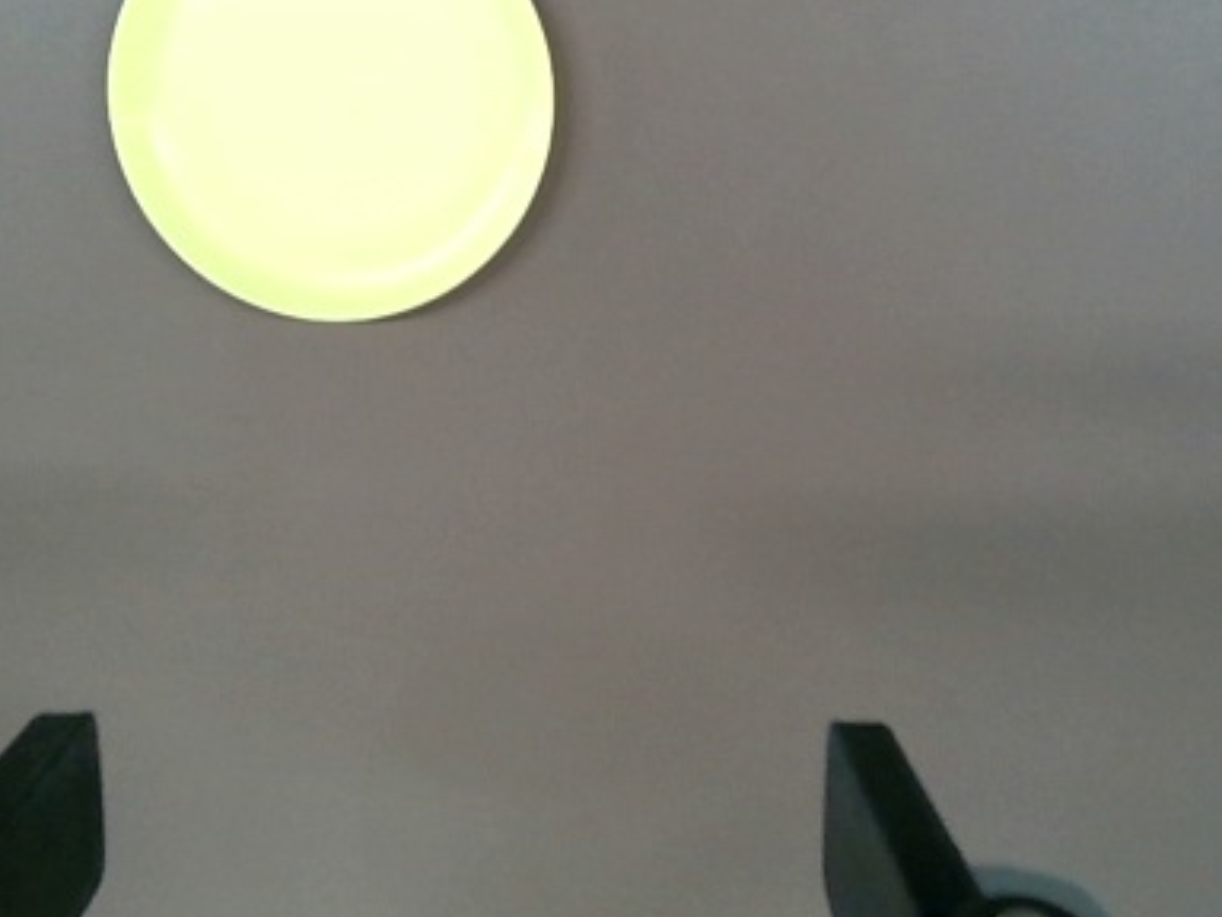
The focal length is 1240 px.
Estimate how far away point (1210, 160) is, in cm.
52.0
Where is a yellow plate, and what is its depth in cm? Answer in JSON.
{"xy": [329, 84], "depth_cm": 51.8}
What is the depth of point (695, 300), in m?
0.54
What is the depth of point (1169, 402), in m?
0.54
